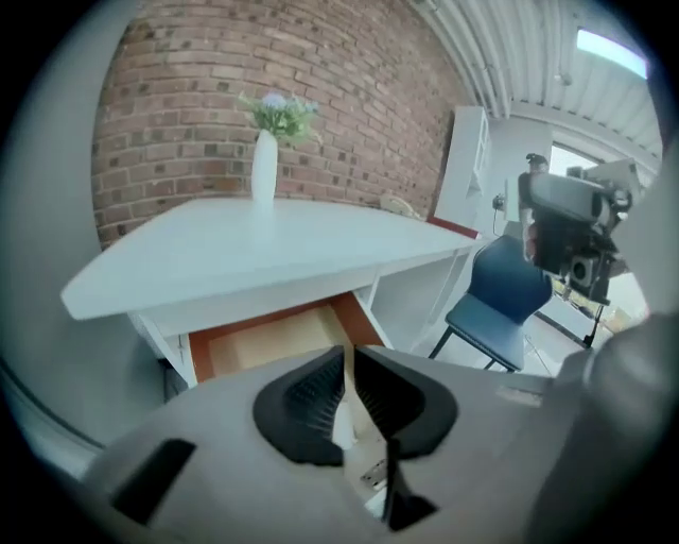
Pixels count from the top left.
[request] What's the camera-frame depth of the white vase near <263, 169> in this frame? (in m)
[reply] About 0.384 m
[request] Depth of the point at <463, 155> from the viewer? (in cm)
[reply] About 103.0 cm
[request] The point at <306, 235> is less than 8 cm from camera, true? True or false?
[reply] False
